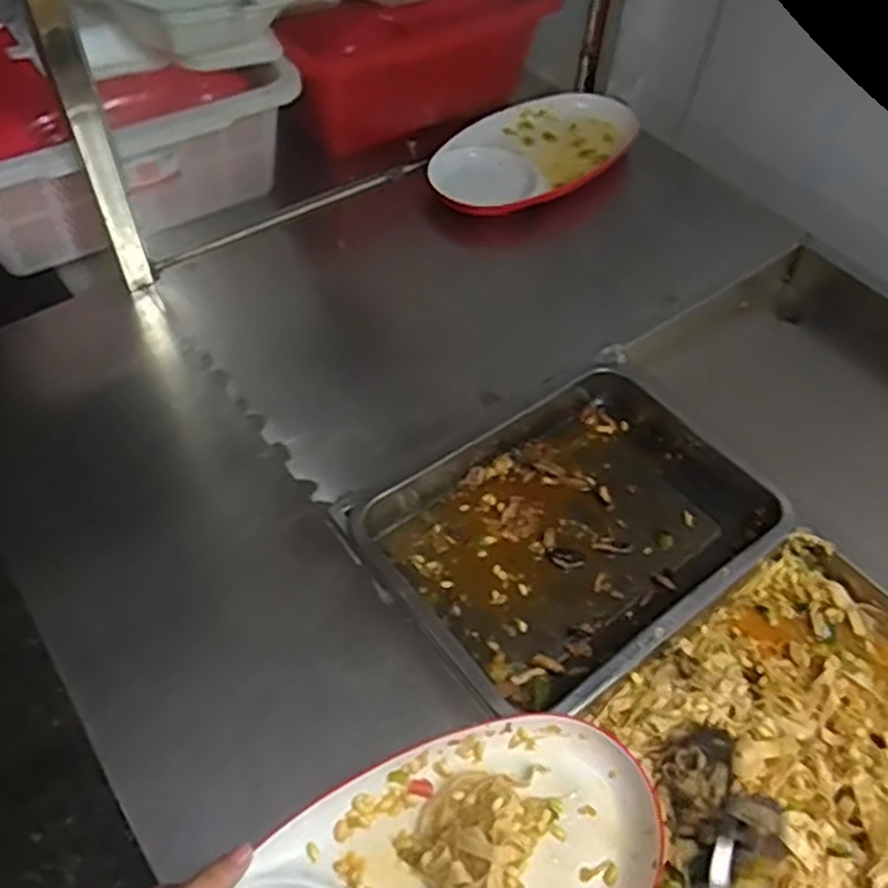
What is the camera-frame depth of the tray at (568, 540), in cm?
73.9
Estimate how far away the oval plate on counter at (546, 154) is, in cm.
109.7
